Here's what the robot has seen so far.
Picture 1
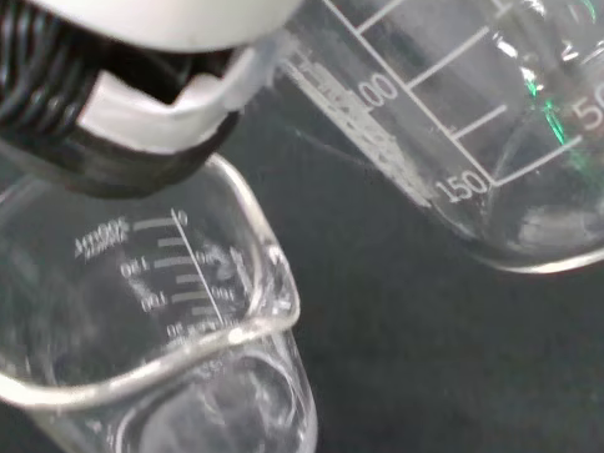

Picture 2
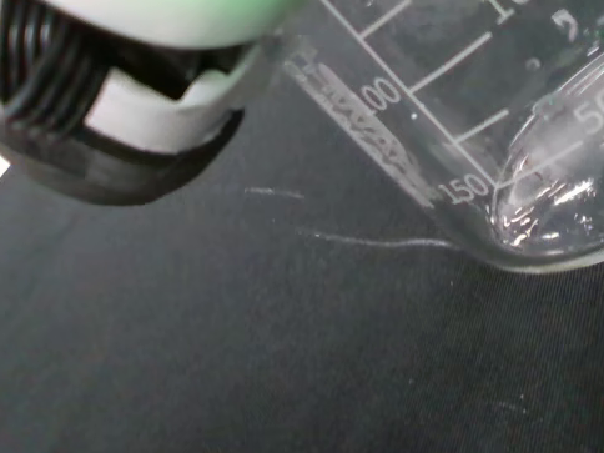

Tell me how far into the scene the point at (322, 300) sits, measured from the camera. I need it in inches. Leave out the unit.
8.1
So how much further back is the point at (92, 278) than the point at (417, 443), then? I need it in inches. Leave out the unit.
7.3
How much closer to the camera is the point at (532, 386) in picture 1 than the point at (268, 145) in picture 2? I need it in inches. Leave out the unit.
2.6
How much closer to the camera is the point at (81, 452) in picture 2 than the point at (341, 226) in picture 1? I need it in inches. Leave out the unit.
2.2
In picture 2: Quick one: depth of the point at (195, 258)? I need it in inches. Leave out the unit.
11.0
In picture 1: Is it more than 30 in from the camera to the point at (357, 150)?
Nope
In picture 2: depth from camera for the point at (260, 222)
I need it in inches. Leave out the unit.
10.3
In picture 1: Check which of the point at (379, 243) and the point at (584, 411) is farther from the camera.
point at (379, 243)
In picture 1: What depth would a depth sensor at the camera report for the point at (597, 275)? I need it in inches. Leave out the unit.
10.2
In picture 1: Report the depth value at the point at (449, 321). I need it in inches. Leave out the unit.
10.1
